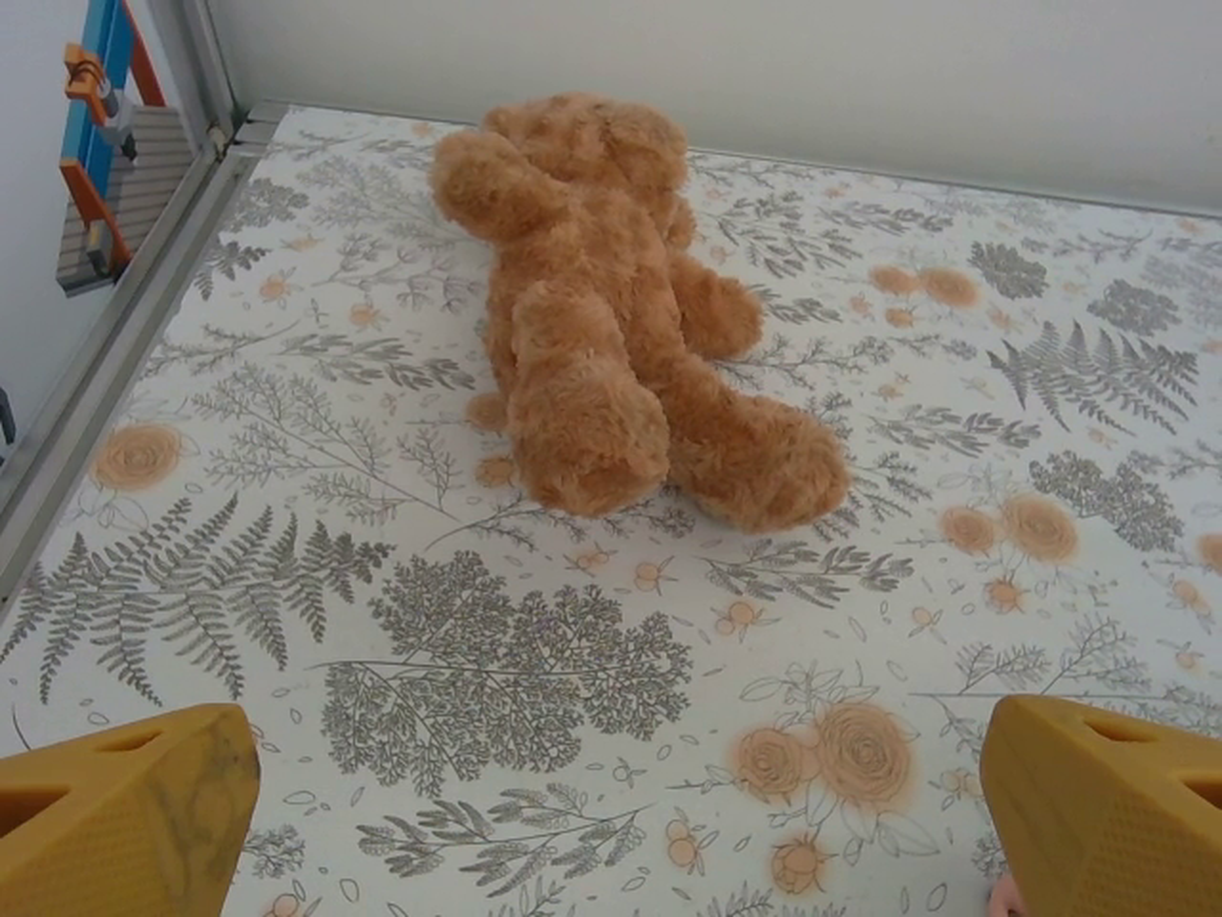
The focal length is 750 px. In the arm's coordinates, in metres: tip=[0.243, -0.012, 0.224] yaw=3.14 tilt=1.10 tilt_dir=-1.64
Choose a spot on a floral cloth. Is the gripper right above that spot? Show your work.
Floral cloth: pixel (520, 707)
Spot straight below the gripper: below the picture
Gap right in the picture ≈ -0.014 m
Gap up in the picture ≈ 0.081 m
Picture right, in the arm's axes = (cos(yaw), sin(yaw)) = (cos(3.14), sin(3.14)) = (-1.000, 0.002)
Picture up, in the arm's axes = (-sin(yaw), cos(yaw)) = (-0.002, -1.000)
Move = gap right × picture right + gap up × picture up = -0.014 × (-1.000, 0.002) + 0.081 × (-0.002, -1.000) = (0.014, -0.081) m
Goal = tip + move = (0.243, -0.012) + (0.014, -0.081) = (0.257, -0.093) m
Length of the move = √(0.014² + (-0.081)²) = 0.082 m
Lined up (within 0.02 m)? 0.082 ≥ 0.02, so no
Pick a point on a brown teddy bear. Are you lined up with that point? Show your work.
Brown teddy bear: pixel (608, 323)
Spot straight below the gripper: below the picture
Gap right in the picture ≈ 0.016 m
Gap up in the picture ≈ 0.224 m
Picture right, in the arm's axes = (cos(yaw), sin(yaw)) = (cos(3.14), sin(3.14)) = (-1.000, 0.002)
Picture up, in the arm's axes = (-sin(yaw), cos(yaw)) = (-0.002, -1.000)
Move = gap right × picture right + gap up × picture up = 0.016 × (-1.000, 0.002) + 0.224 × (-0.002, -1.000) = (-0.016, -0.224) m
Goal = tip + move = (0.243, -0.012) + (-0.016, -0.224) = (0.227, -0.236) m
Length of the move = √((-0.016)² + (-0.224)²) = 0.225 m
Lined up (within 0.02 m)? 0.225 ≥ 0.02, so no
